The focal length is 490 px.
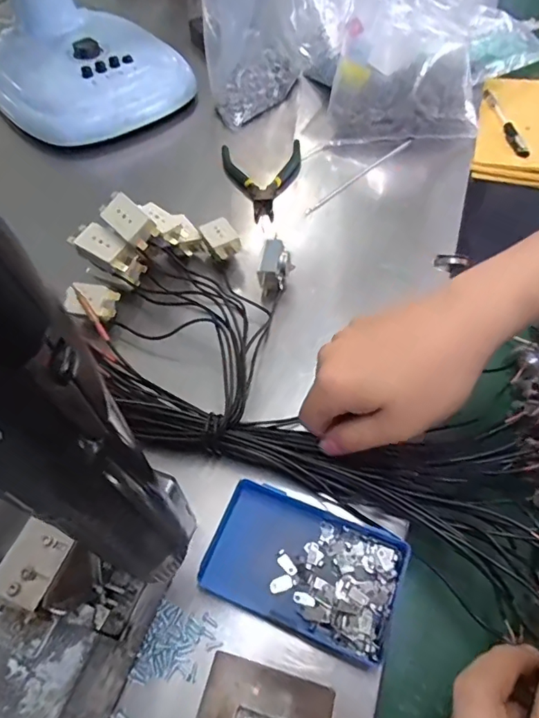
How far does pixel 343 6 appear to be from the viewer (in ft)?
1.966

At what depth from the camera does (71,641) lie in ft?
0.704

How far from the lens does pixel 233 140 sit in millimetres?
609

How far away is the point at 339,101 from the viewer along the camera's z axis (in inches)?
22.59

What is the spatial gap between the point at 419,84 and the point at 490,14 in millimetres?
292

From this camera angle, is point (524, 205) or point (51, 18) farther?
point (51, 18)

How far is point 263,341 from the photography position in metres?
0.410

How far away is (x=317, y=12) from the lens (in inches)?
24.12

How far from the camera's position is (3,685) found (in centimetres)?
20.6

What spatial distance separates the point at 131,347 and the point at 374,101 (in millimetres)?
416

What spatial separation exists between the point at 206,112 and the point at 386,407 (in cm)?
51.2

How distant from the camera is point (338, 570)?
0.976 feet

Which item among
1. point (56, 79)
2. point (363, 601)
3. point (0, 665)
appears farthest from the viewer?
point (56, 79)

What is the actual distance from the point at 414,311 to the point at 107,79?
0.514 metres

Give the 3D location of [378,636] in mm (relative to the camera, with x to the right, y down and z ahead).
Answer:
(61, 156, 274)

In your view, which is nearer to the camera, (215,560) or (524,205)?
(215,560)

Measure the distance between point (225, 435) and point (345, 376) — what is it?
0.316 feet

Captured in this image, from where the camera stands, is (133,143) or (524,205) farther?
(133,143)

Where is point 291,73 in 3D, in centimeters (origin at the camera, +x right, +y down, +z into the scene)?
(3.2, -40.1, 68.5)

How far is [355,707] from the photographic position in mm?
260

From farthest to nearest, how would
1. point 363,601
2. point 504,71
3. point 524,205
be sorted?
1. point 504,71
2. point 524,205
3. point 363,601

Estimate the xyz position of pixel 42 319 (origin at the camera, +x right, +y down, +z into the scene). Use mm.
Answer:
(-45, -8, 97)

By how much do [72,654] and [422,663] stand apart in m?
0.201
